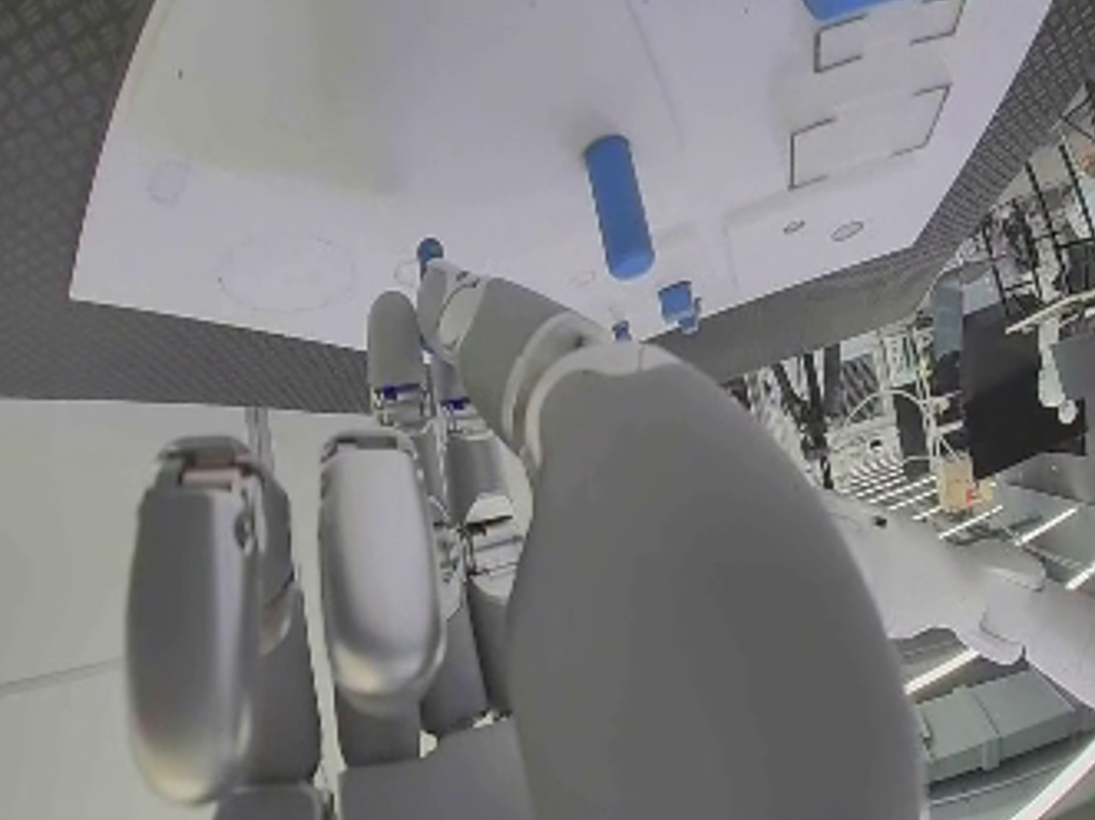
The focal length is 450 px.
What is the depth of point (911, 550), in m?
0.351
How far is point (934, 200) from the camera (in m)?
0.221
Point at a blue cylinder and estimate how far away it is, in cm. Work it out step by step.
Location: (623, 226)
Edges: (604, 136), (634, 276)
Size in the image = sqrt((634 - 604)^2 + (276 - 136)^2) = 143 px
Actual size: about 4.5 cm
Distance = focal length * actual size / size in the image = 450 * 4.5 / 143 = 14.2 cm
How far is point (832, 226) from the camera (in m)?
0.243
